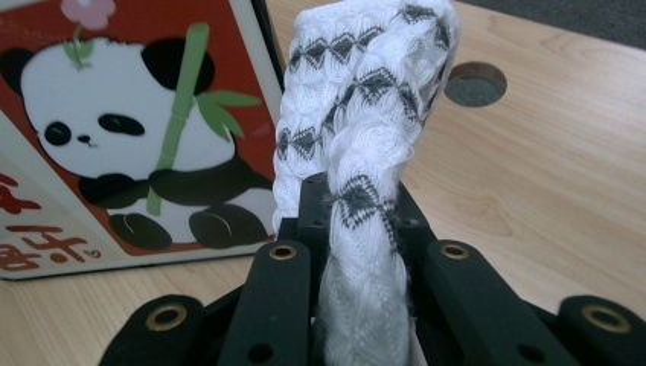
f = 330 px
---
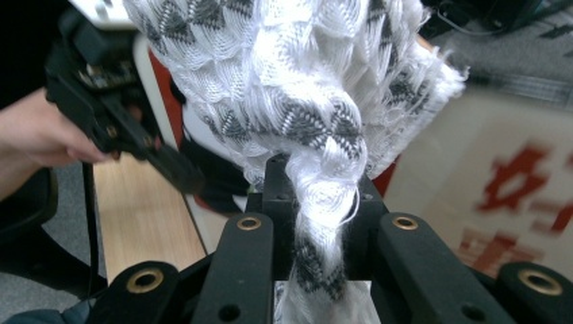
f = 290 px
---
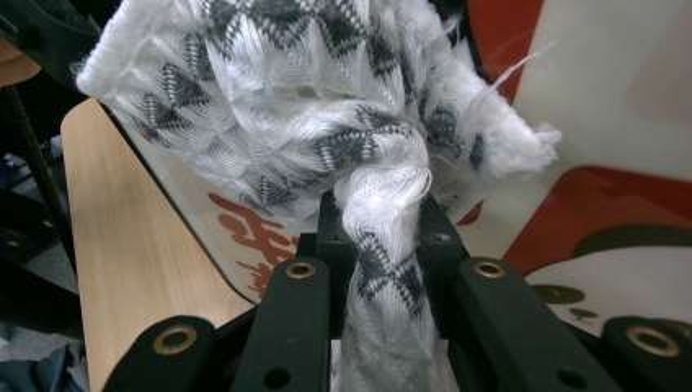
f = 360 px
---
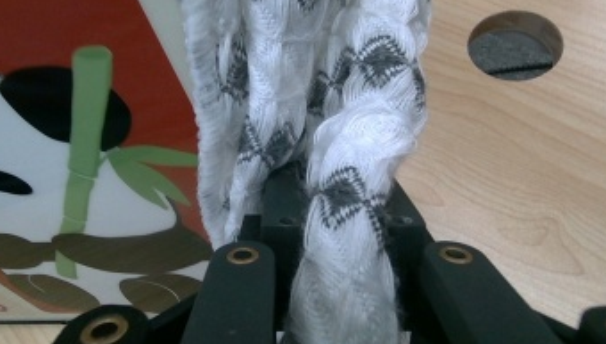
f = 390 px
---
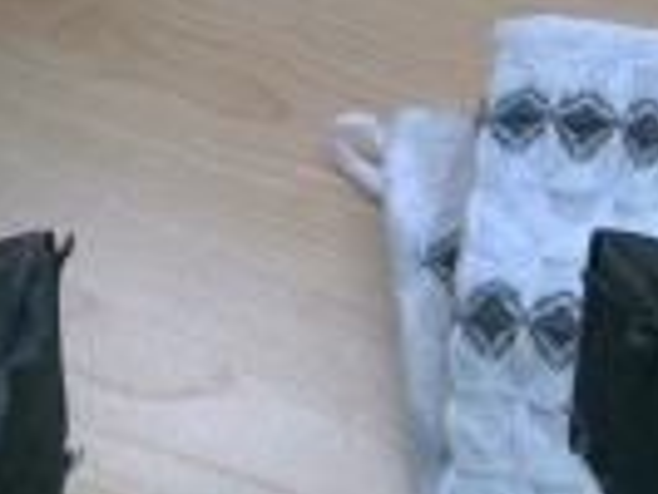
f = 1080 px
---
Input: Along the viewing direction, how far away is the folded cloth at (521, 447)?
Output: Roughly 162 mm.
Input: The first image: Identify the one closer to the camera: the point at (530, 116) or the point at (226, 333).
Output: The point at (226, 333).
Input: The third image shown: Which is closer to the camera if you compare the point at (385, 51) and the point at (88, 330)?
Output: The point at (385, 51).
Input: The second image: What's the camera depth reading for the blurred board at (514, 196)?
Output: Roughly 120 mm.
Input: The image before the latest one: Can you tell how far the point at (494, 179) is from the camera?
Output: Roughly 200 mm.
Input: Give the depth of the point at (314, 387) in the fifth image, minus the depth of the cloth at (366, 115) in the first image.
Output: 116 mm.
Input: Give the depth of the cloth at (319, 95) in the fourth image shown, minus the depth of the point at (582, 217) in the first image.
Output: -119 mm.
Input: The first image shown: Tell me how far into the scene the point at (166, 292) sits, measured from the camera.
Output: Roughly 248 mm.
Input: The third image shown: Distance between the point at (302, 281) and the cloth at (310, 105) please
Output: Roughly 37 mm.
